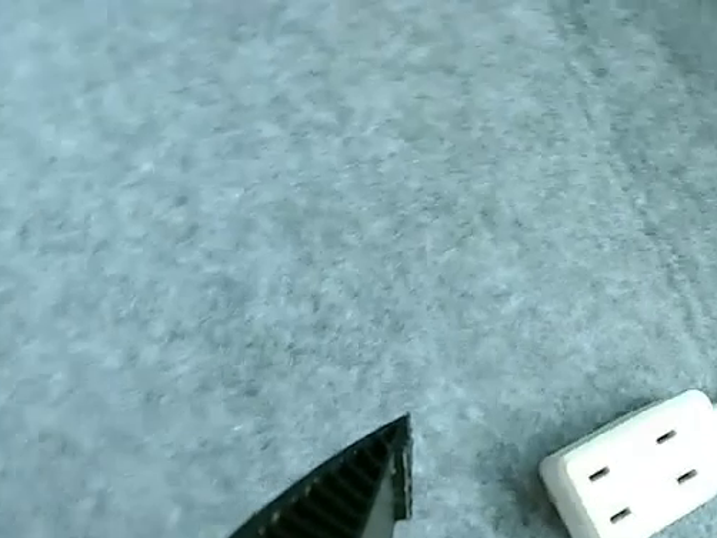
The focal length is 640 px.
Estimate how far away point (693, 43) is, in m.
0.227
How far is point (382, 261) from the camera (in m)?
0.198
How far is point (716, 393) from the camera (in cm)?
20.1
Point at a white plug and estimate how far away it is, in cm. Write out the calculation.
Location: (623, 484)
Opposite edges: (621, 419), (676, 520)
Size in the image = √((676 - 621)² + (520 - 419)²) = 115 px
Physical size ≈ 3.0 cm
Distance = focal length · physical size / size in the image = 640 · 3.0 / 115 = 16.7 cm
